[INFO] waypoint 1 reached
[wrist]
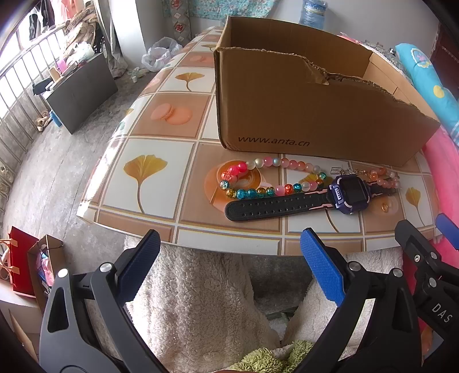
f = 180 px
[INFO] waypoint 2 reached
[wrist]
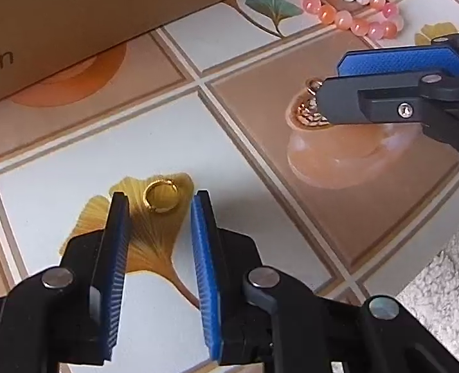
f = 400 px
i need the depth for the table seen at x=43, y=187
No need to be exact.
roughly 0.13 m

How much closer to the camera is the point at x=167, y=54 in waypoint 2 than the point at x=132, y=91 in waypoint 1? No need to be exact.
0.93 m

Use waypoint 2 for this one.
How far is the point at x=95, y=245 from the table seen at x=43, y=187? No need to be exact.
roughly 0.05 m

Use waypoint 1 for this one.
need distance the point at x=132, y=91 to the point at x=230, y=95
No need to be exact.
roughly 1.41 m

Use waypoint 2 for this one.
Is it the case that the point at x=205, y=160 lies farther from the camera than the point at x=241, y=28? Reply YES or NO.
NO

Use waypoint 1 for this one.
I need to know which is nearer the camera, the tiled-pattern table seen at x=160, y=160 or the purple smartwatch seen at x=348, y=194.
the purple smartwatch

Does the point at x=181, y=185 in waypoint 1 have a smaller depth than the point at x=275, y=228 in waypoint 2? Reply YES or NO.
NO

